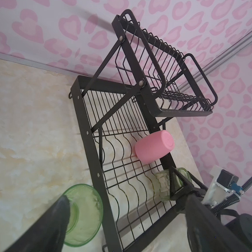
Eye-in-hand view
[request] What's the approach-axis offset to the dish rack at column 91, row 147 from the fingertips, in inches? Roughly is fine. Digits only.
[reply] 9
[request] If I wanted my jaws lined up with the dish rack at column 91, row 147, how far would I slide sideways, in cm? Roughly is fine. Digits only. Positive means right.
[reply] -8
